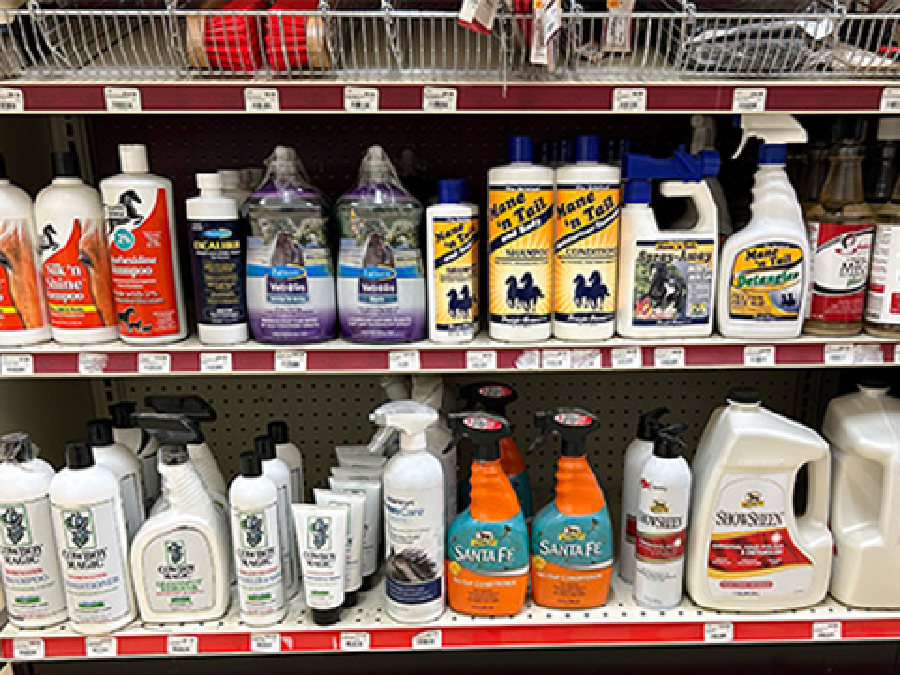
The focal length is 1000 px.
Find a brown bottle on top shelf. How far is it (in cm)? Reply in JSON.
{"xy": [840, 246], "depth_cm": 121.5}
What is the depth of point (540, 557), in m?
1.278
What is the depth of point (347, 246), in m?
1.217
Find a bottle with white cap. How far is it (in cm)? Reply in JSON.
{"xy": [143, 252], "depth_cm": 118.9}
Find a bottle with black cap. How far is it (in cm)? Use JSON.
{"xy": [75, 257], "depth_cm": 119.6}
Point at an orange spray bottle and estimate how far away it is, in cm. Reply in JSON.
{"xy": [572, 524], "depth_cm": 125.8}
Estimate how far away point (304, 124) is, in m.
1.431
